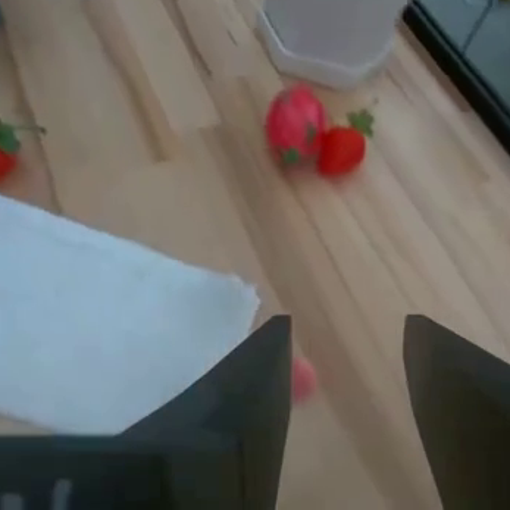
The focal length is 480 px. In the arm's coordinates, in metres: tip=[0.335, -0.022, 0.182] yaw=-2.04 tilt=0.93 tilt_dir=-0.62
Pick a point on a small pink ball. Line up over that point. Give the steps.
Small pink ball: pixel (303, 374)
Spot straight below the gripper: (263, 456)
Gap right in the picture ≈ 0.020 m
Gap up in the picture ≈ 0.044 m
Picture right, in the arm's axes = (cos(yaw), sin(yaw)) = (cos(-2.04), sin(-2.04)) = (-0.452, -0.892)
Picture up, in the arm's axes = (-sin(yaw), cos(yaw)) = (0.892, -0.452)
Move = gap right · picture right + gap up · picture up = 0.020 · (-0.452, -0.892) + 0.044 · (0.892, -0.452) = (0.030, -0.038) m
Target = tip + move = (0.335, -0.022) + (0.030, -0.038) = (0.365, -0.060) m
Length of the move = √(0.030² + (-0.038)²) = 0.048 m
Lined up before moving (within 0.02 m)? 0.048 ≥ 0.02, so no
